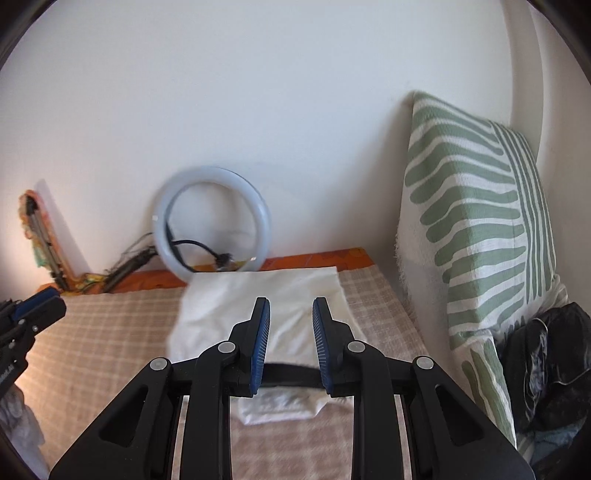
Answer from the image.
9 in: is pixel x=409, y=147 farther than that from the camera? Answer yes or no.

Yes

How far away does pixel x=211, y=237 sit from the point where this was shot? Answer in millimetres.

483 mm

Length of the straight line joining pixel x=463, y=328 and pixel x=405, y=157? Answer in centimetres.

38.9 cm

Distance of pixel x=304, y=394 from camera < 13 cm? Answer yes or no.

No

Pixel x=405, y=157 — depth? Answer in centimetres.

45.5 cm

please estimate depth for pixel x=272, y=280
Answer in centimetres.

34.5 cm

